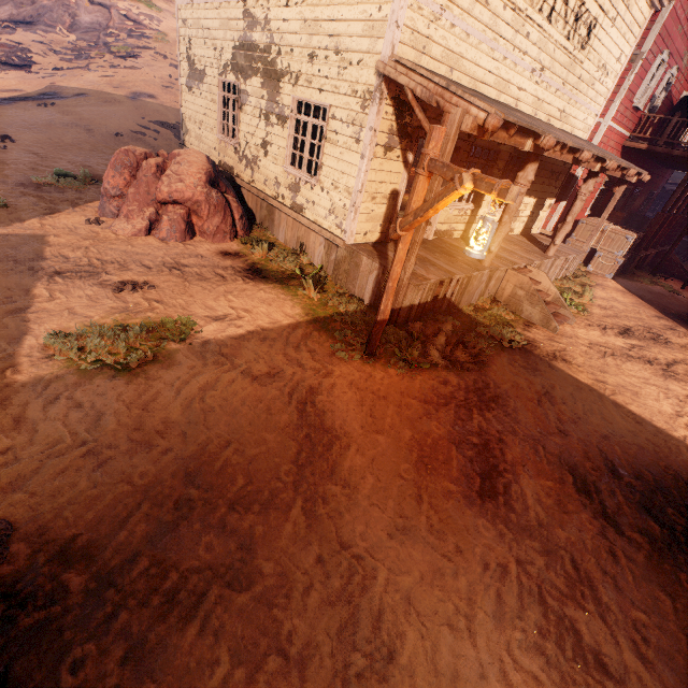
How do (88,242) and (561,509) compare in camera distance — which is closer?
(561,509)

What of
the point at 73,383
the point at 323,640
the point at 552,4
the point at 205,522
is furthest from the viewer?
the point at 552,4

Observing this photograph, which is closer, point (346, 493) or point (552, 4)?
point (346, 493)

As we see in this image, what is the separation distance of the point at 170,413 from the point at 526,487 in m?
4.40

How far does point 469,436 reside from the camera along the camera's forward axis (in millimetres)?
4773

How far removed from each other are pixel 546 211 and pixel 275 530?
14.6m

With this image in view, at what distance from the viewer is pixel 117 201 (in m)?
8.37

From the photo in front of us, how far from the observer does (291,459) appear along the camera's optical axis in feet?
12.7

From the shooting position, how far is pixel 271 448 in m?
3.94

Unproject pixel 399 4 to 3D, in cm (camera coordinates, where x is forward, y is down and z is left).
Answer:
(534, -527, -86)

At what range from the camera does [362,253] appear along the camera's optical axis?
7203mm

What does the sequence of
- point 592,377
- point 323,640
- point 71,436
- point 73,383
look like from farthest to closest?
point 592,377, point 73,383, point 71,436, point 323,640

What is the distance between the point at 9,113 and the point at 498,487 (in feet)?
70.8

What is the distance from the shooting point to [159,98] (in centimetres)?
1883

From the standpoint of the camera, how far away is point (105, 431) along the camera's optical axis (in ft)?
12.0

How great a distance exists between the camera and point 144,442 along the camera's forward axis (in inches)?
145

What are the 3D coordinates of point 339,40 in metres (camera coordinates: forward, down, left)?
(6.41, -5.66, 0.09)

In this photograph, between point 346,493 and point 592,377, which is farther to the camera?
point 592,377

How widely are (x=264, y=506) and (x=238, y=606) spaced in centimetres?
83

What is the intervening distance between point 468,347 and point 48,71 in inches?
1102

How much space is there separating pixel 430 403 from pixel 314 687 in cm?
352

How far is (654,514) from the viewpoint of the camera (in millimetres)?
4344

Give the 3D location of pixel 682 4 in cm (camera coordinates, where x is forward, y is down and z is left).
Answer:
(1118, -1102, -1099)
